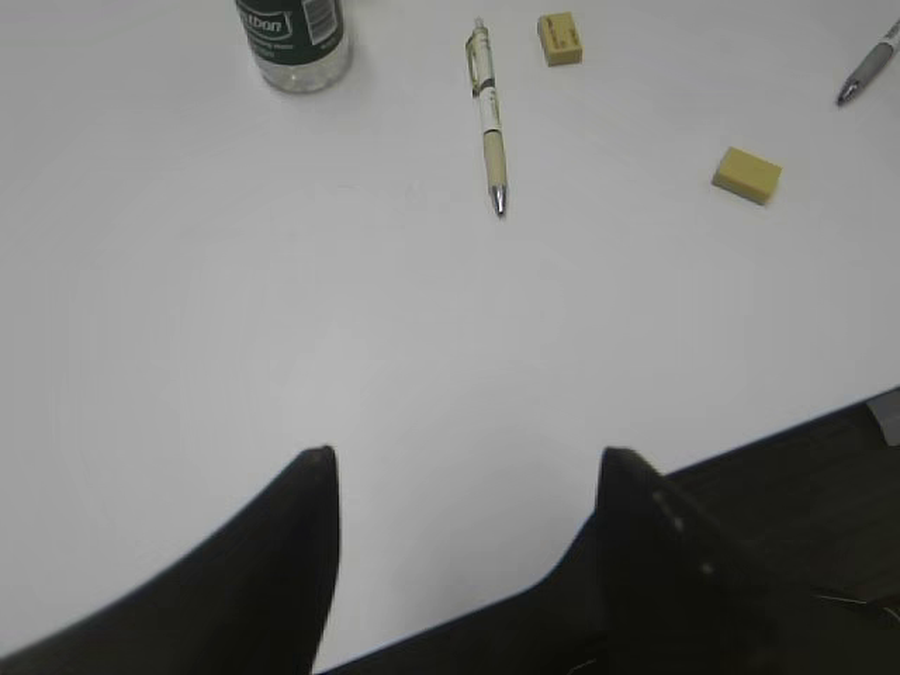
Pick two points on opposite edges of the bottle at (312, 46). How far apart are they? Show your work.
Physical span ≈ 5.7 cm
Edges: (251, 46), (349, 46)
Apparent span = 349 - 251 = 98 px
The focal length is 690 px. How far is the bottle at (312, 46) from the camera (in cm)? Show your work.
Distance = focal length · physical span / apparent span = 690 · 5.7 / 98 = 40.1 cm
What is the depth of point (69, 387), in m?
0.34
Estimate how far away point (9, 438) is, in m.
0.33
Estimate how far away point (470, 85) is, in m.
0.43
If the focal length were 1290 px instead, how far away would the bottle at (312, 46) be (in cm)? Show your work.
Distance = focal length · physical span / apparent span = 1290 · 5.7 / 98 = 75.0 cm
